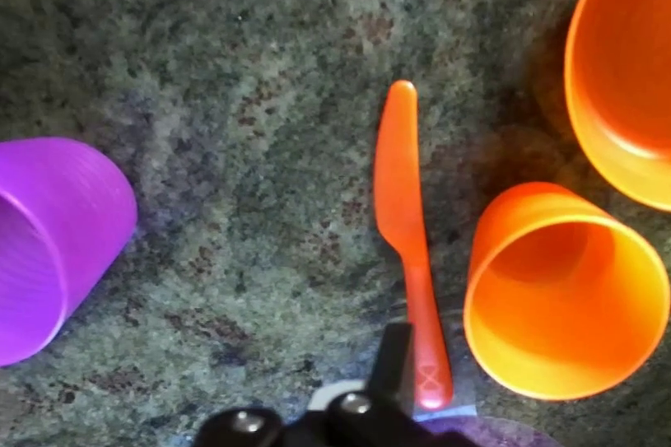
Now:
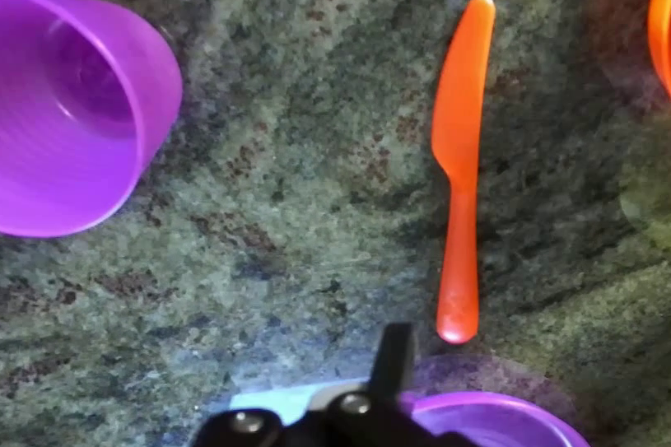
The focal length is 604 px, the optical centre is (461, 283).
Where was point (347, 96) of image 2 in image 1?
[289, 190]
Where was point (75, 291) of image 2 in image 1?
[73, 391]
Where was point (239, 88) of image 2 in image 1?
[189, 195]
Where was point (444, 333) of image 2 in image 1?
[422, 402]
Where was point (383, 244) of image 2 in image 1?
[347, 321]
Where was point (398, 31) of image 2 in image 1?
[327, 125]
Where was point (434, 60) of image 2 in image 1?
[366, 146]
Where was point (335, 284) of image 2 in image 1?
[308, 363]
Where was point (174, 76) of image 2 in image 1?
[122, 196]
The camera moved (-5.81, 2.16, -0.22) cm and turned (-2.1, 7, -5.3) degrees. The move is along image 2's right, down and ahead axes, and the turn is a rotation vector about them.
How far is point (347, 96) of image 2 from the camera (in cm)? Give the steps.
Same point in image 1: (289, 190)
Lens distortion: small
Corrected for the turn = (289, 190) rotated by (2.1, -7, 5.3) degrees = (216, 143)
Parallax in x = 216 − 347 = -131 px
Pixels from centre = 216 − 461 = -245 px
Depth = (focal length × move right − pixels from centre × move ahead) / parallax = (604 × (-5.81) − (-245) × (-0.22)) / (-131) = (-3509.24 − 53.9) / (-131) = -3563.14 / (-131) = 27.2 cm
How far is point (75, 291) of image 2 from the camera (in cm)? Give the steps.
Same point in image 1: (73, 391)
Lens distortion: small
Corrected for the turn = (73, 391) rotated by (2.1, -7, 5.3) degrees = (-47, 334)
Parallax in x = -47 − 75 = -122 px
Pixels from centre = -47 − 461 = -508 px
Depth = (focal length × move right − pixels from centre × move ahead) / parallax = (604 × (-5.81) − (-508) × (-0.22)) / (-122) = (-3509.24 − 111.76) / (-122) = -3621 / (-122) = 29.7 cm
